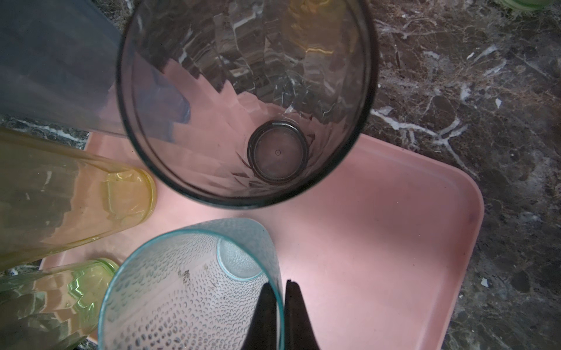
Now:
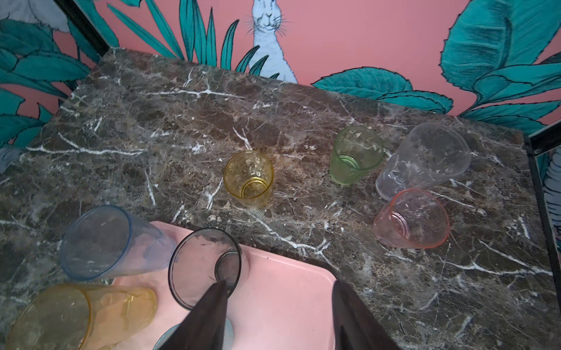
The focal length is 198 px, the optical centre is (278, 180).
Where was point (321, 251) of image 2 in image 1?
[446, 140]
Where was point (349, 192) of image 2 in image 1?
[530, 27]
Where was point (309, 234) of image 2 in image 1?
[427, 106]
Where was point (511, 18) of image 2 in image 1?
out of view
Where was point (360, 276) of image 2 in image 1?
[519, 192]
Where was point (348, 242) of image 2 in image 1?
[507, 128]
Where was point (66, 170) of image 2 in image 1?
out of view
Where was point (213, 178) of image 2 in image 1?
out of view
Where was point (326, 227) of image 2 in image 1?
[464, 96]
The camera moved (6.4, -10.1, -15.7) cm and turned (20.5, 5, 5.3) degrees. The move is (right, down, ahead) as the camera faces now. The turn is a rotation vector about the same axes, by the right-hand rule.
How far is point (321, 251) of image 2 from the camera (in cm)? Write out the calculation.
Same point in image 1: (446, 140)
Lens distortion: small
Corrected for the turn = (446, 140) rotated by (-20.5, -5, -5.3) degrees = (415, 198)
Disparity in x = 415 - 321 = 94 px
Pixels from centre = 415 - 278 = 137 px
Depth = (focal length * move right - pixels from centre * move ahead) / disparity = (198 * 6.4 - 137 * (-15.7)) / 94 = (1267.2 - (-2150.9)) / 94 = 3418.1 / 94 = 36.4 cm
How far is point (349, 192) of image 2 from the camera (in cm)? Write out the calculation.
Same point in image 1: (530, 27)
Lens distortion: small, but non-square pixels can throw off triangulation
Depth by eye: about 40.5 cm
